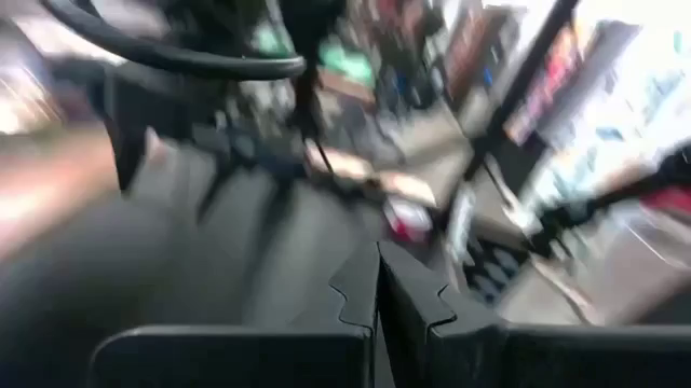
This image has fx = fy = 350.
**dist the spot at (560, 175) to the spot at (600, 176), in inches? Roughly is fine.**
15 inches

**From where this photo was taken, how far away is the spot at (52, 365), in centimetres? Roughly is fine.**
32 centimetres

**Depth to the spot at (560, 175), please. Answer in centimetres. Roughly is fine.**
296 centimetres

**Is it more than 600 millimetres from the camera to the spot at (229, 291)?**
No

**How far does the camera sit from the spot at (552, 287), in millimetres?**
2431 millimetres

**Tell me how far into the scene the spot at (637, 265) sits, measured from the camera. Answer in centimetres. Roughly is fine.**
317 centimetres

